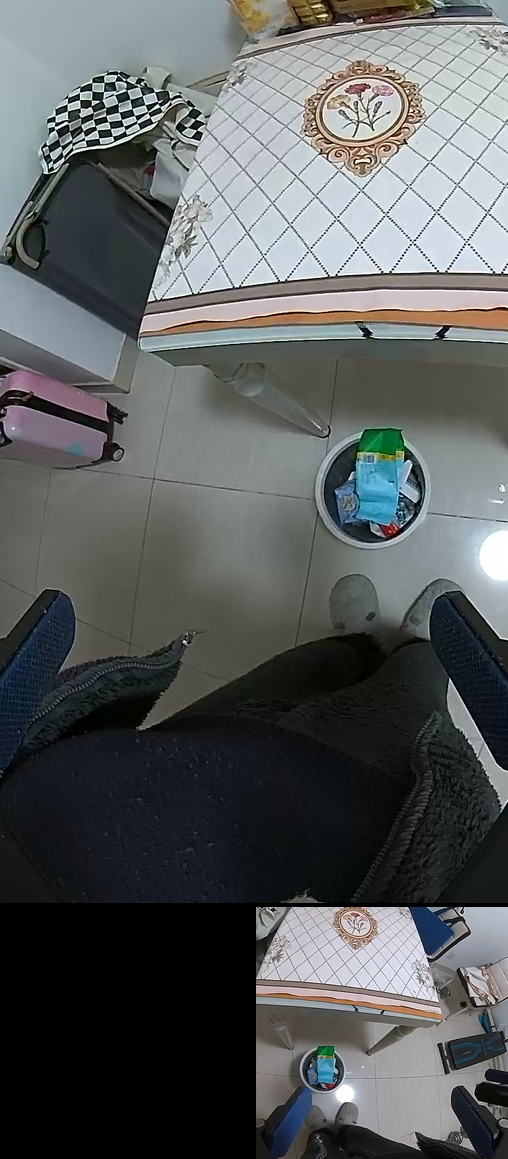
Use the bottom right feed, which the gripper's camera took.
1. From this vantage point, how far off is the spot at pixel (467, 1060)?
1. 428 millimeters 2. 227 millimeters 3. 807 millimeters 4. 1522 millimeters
4. 1522 millimeters
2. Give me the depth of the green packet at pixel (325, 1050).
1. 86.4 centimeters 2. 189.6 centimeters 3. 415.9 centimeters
1. 86.4 centimeters
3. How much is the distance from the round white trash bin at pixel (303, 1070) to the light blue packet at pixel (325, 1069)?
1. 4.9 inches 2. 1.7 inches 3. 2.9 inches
1. 4.9 inches
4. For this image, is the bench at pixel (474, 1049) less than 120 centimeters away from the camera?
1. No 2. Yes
1. No
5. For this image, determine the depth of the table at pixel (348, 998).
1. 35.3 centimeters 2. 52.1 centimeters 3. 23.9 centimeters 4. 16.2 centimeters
2. 52.1 centimeters
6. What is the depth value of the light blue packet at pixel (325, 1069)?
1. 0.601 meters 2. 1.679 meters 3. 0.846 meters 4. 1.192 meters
3. 0.846 meters
